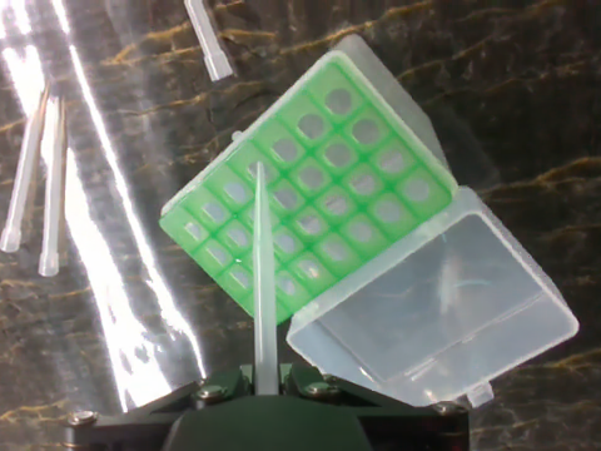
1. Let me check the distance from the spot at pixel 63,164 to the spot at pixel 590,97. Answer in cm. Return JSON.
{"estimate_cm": 36.8}
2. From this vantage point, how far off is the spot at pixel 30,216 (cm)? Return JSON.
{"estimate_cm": 45.4}
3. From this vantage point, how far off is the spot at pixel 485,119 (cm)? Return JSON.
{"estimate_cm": 36.8}
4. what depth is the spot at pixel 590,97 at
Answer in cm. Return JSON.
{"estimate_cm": 35.3}
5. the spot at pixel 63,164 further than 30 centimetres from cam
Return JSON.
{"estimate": true}
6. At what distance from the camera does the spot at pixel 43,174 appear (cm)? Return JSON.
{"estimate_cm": 43.5}
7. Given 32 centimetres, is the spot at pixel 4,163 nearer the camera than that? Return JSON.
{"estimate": false}
